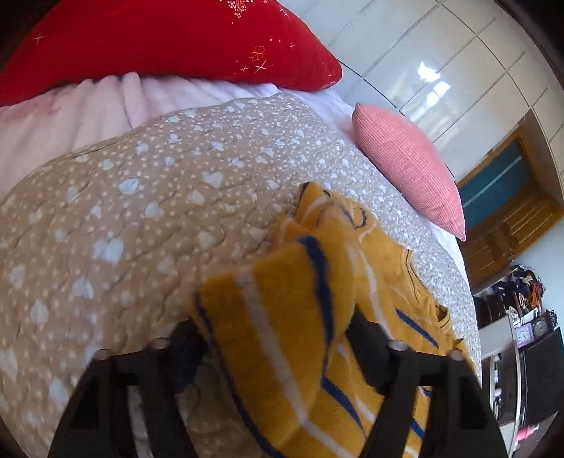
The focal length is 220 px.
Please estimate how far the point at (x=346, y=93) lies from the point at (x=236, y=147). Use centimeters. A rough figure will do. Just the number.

186

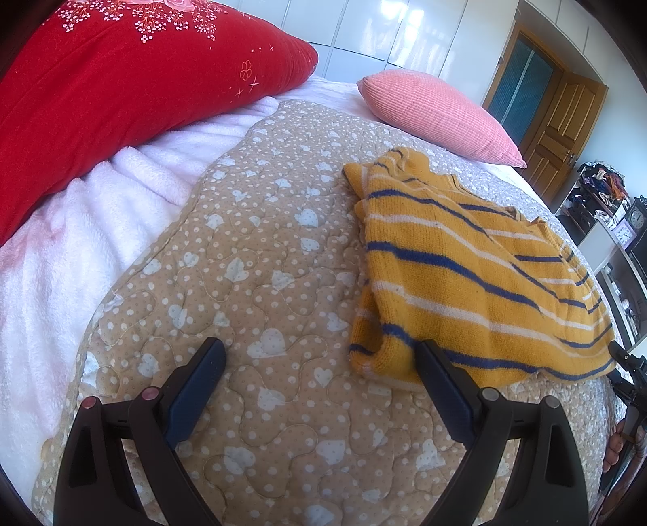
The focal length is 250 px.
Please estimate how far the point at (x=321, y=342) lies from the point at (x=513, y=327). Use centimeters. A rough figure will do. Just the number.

11

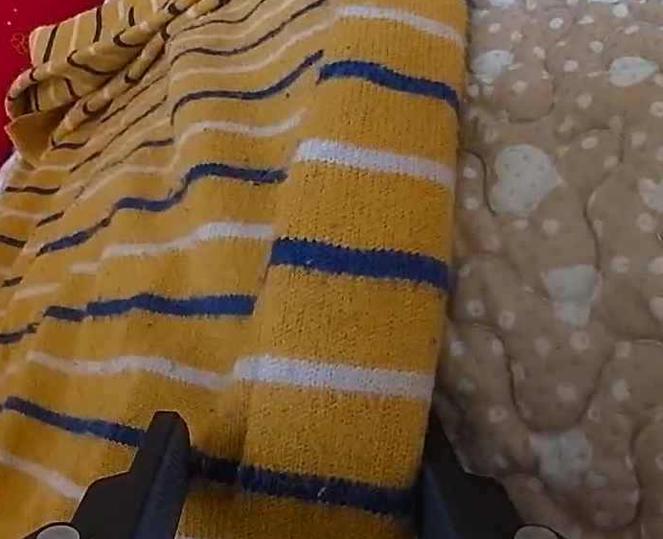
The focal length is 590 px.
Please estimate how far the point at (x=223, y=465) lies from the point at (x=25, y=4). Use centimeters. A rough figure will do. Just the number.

79

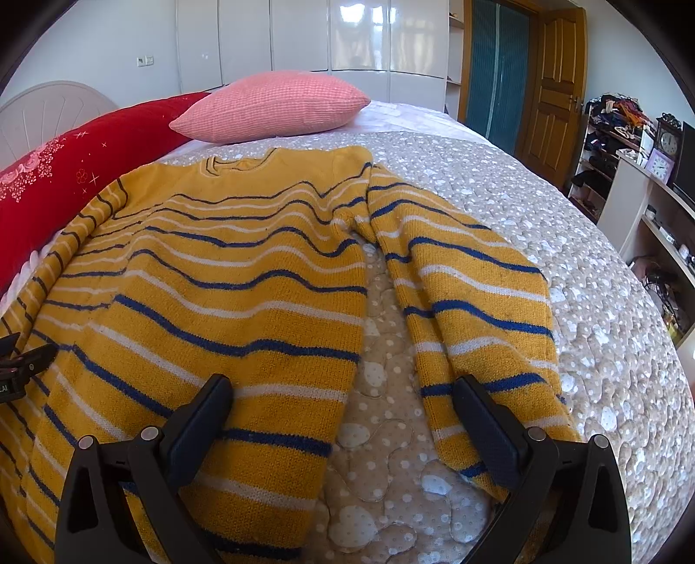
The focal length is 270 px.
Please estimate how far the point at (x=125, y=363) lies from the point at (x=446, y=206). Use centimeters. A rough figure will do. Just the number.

23

